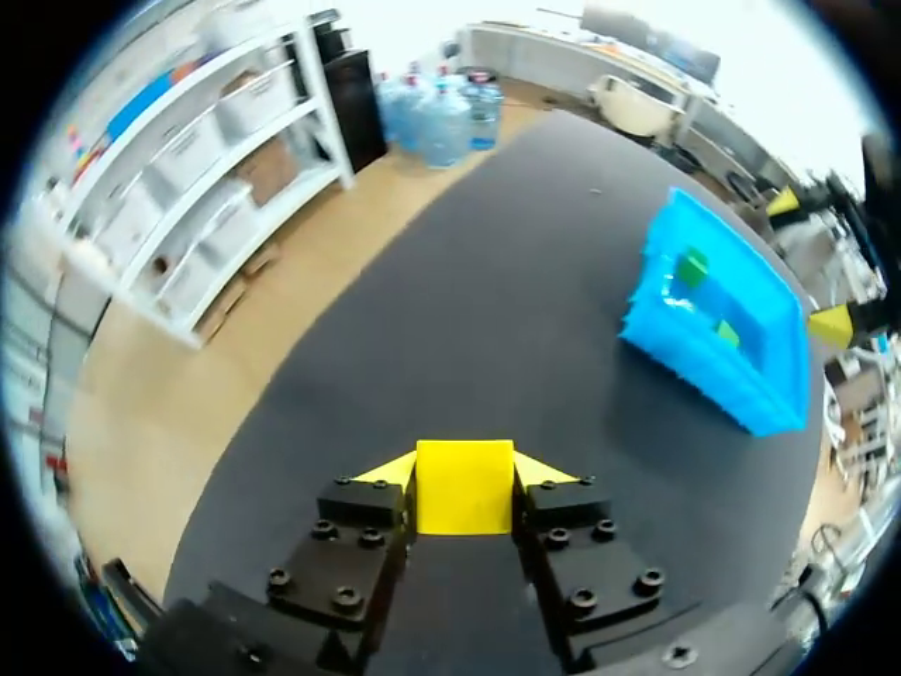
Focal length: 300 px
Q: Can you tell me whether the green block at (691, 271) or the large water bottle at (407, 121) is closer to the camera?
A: Between the large water bottle at (407, 121) and the green block at (691, 271), the nearer to the camera turns out to be the green block.
